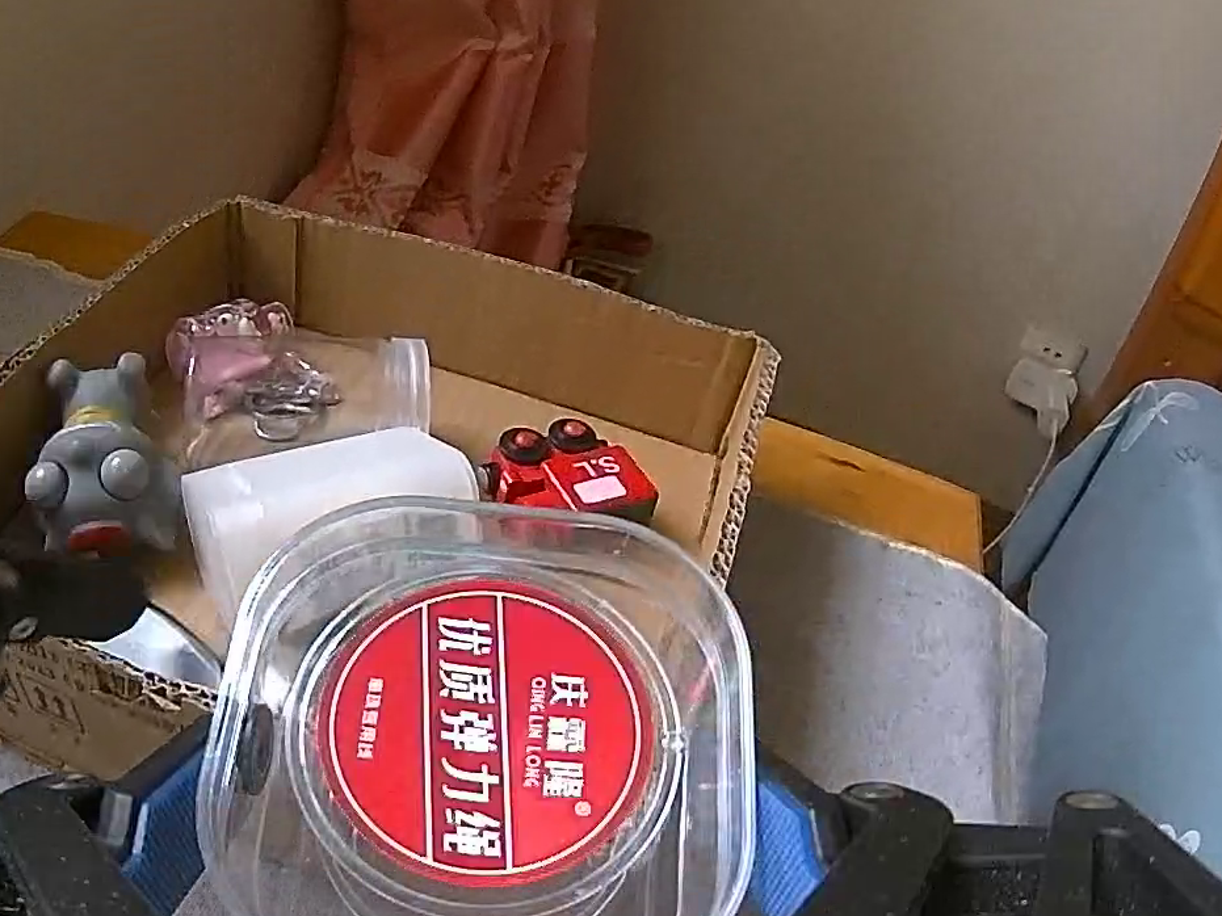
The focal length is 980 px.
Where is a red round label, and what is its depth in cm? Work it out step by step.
Position in the image: (483, 727)
Endpoints: (348, 818), (619, 649)
Apparent span = √((619 − 348)² + (818 − 649)²) = 319 px
Physical span ≈ 3.8 cm
Distance from the camera = focal length × physical span / apparent span = 980 × 3.8 / 319 = 11.7 cm
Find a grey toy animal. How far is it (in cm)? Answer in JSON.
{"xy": [104, 491], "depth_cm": 31.1}
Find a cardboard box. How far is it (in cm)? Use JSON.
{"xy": [526, 343], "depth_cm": 42.4}
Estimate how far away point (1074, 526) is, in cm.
91.7
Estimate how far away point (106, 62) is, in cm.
62.3
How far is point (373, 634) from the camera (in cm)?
11.8
